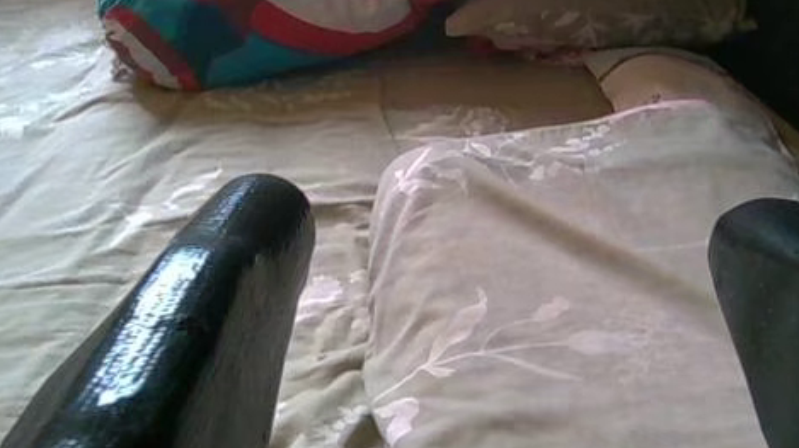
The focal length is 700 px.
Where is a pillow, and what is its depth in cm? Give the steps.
Pixel: (537, 11)
Endpoints: (451, 13), (746, 1)
Size in the image = √((746 - 451)² + (13 - 1)²) = 295 px
Real size ≈ 39.3 cm
Depth = focal length · real size / size in the image = 700 · 39.3 / 295 = 93.3 cm
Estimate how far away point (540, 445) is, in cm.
38.1
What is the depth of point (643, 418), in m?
0.392
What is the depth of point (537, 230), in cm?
53.4
